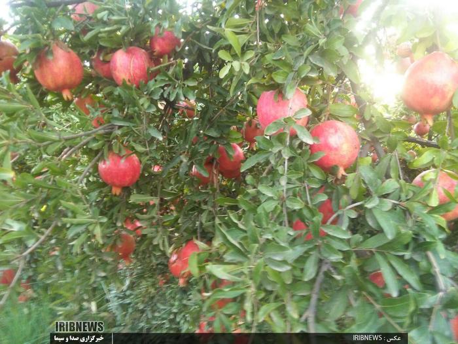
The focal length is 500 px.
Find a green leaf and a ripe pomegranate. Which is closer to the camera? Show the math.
Green leaf: at (388, 275), depth ≈ 67.5 cm
Ripe pomegranate: at (335, 145), depth ≈ 80.5 cm
Compare the depths: 67.5 < 80.5
Closer to the camera: green leaf
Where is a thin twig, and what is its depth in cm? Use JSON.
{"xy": [37, 242], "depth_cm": 86.3}
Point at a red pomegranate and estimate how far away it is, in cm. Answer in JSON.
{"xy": [59, 69], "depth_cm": 97.6}
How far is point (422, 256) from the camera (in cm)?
69.7
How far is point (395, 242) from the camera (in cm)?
68.7
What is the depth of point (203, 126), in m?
1.114
